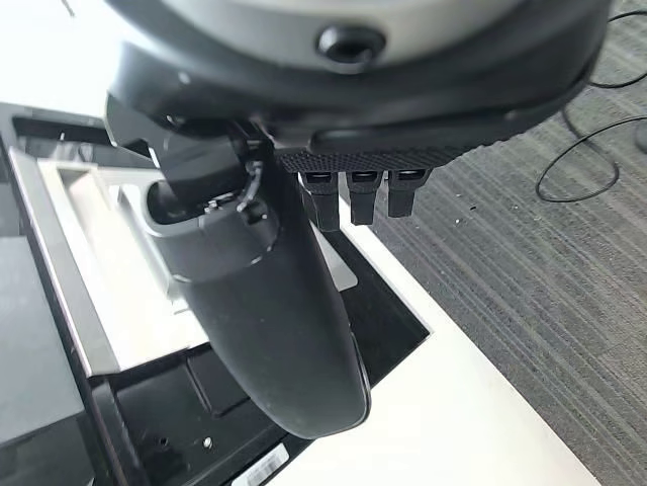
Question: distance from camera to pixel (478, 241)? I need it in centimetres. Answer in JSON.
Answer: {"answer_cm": 65.7}

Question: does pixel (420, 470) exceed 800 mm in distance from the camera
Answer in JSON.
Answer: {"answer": false}

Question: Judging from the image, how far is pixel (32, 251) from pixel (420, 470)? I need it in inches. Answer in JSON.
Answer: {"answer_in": 19.1}

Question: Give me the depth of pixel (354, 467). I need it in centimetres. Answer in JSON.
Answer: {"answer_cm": 32.6}

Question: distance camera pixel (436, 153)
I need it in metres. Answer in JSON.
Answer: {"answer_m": 0.070}

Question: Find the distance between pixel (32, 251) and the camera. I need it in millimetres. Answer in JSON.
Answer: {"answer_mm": 307}

